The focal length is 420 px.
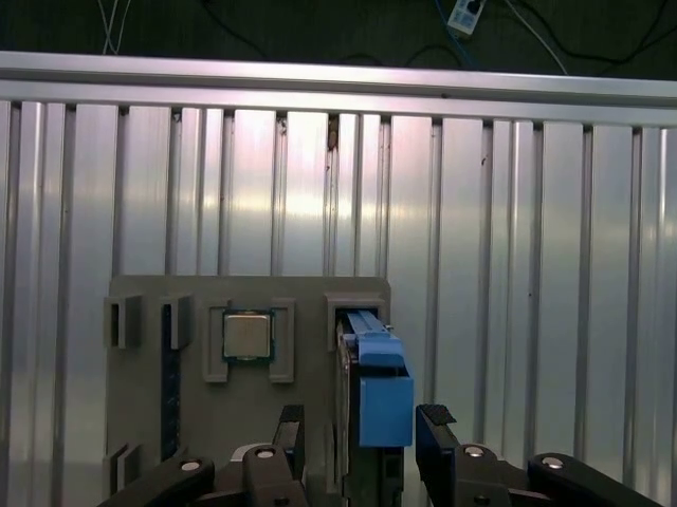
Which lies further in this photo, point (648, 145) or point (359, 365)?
point (648, 145)

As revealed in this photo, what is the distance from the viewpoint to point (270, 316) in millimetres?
299

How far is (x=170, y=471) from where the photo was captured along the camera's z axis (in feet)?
0.333

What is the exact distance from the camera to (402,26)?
1159mm

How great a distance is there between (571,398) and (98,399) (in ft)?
1.188

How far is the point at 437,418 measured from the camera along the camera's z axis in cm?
13.5

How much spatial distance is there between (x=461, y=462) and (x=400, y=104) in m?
0.276

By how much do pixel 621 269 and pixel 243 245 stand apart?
295mm

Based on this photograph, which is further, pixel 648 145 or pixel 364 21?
pixel 364 21

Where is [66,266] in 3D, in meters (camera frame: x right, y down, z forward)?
(-0.205, 0.006, 0.316)

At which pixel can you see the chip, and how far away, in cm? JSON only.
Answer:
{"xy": [245, 336], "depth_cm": 29.6}

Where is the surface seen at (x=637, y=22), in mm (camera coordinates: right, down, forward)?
(865, -678, 1193)

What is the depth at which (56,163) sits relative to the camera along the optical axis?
1.032ft

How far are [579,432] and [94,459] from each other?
373 mm

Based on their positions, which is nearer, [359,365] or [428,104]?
[359,365]

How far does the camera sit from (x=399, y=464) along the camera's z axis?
0.164 metres

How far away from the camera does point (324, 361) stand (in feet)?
1.014

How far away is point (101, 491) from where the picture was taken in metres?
0.313
